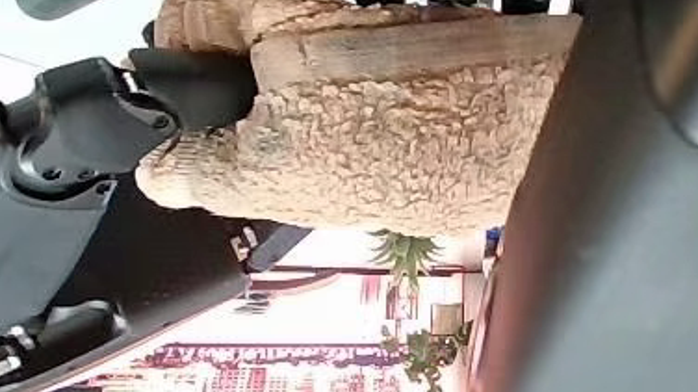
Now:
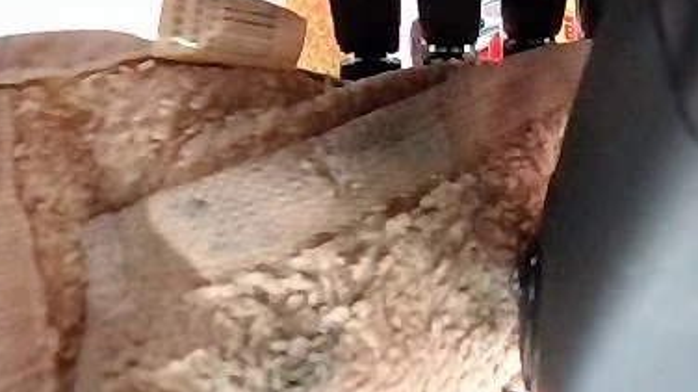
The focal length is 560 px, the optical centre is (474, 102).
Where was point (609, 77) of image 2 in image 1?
on the gripper
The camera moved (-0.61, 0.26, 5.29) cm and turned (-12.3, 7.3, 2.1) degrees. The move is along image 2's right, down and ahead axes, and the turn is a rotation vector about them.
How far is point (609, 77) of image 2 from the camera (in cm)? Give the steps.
In image 1: it moves with the camera, so can't triangulate
Estimated depth ≈ 6.7 cm
